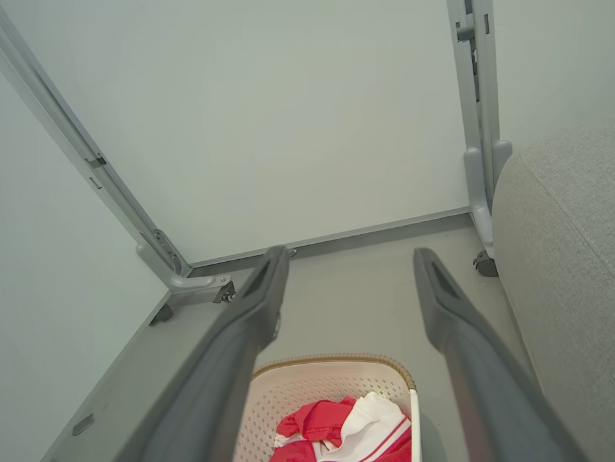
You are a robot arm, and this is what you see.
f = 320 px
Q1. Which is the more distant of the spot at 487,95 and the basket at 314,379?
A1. The spot at 487,95

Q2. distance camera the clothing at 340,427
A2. 49.4 cm

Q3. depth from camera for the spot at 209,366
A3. 7.0 cm

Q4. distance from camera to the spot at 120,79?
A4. 81.1 cm

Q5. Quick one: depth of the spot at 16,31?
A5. 78.8 cm

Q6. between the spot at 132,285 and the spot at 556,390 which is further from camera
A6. The spot at 132,285

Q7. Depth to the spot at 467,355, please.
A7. 6.8 cm

